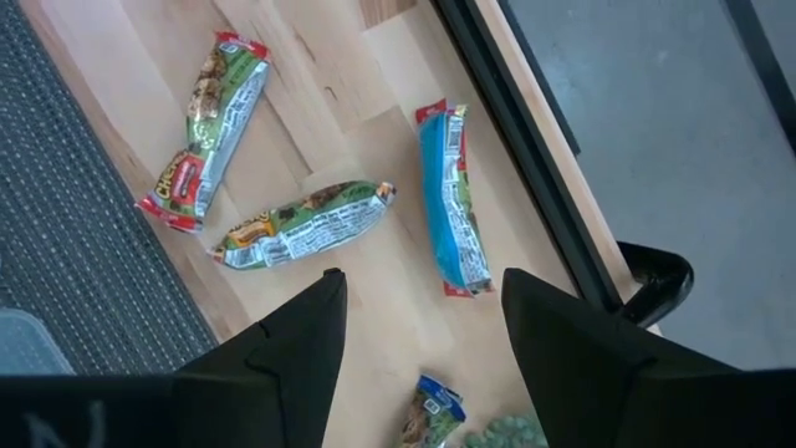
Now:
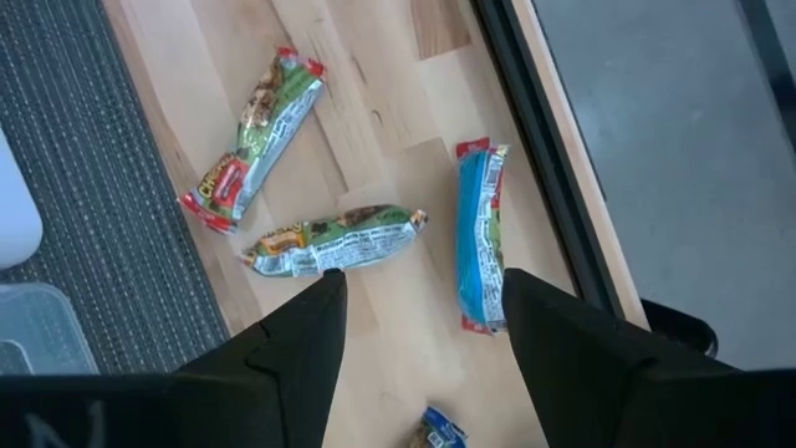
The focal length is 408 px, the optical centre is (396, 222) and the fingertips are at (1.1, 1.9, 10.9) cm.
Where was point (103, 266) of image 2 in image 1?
[72, 283]
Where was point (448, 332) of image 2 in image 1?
[431, 301]
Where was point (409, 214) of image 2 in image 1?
[375, 188]
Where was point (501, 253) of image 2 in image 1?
[473, 215]
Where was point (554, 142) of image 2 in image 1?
[512, 95]
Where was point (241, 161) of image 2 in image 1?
[195, 156]
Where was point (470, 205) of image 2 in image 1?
[435, 170]
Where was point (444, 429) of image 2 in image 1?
[439, 395]
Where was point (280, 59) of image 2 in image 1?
[220, 44]
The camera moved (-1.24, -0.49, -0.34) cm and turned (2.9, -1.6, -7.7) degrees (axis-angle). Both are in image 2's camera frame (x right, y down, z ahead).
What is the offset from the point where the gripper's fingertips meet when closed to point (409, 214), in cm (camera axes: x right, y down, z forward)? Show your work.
Match in image 1: (375, 188)
Lens distortion: small
Corrected for the turn = (375, 188) rotated by (-2.9, 1.6, 7.7) degrees = (390, 207)
Disparity in x = 390 - 409 = -19 px
Pixels from centre = 390 - 396 = -6 px
Depth = (focal length * move right - pixels from centre * move ahead) / disparity = (408 * (-1.24) - (-6) * (-0.34)) / (-19) = (-505.92 - 2.04) / (-19) = -507.96 / (-19) = 26.7 cm
Right of the camera = (x - centre x) * depth / focal length = (409 - 396) * 26.7 / 408 = 0.9 cm
Down from the camera = (y - centre y) * depth / focal length = (214 - 222) * 26.7 / 408 = -0.5 cm
From the fingertips = (right, down, depth) - fingertips = (0.9, -0.5, 26.7) - (1.1, 1.9, 10.9) = (-0.2, -2.4, 15.8) cm
Between the fingers? no
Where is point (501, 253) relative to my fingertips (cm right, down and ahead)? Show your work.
Match in image 1: (473, 215)
Lens distortion: small
Corrected for the turn = (473, 215) rotated by (-2.9, 1.6, 7.7) degrees = (484, 247)
Disparity in x = 484 - 501 = -17 px
Pixels from centre = 484 - 396 = 88 px
Depth = (focal length * move right - pixels from centre * move ahead) / disparity = (408 * (-1.24) - 88 * (-0.34)) / (-17) = (-505.92 - (-29.92)) / (-17) = -476 / (-17) = 28.0 cm
Right of the camera = (x - centre x) * depth / focal length = (501 - 396) * 28.0 / 408 = 7.2 cm
Down from the camera = (y - centre y) * depth / focal length = (253 - 222) * 28.0 / 408 = 2.1 cm
From the fingertips = (right, down, depth) - fingertips = (7.2, 2.1, 28.0) - (1.1, 1.9, 10.9) = (6.1, 0.2, 17.1) cm
Between the fingers? no
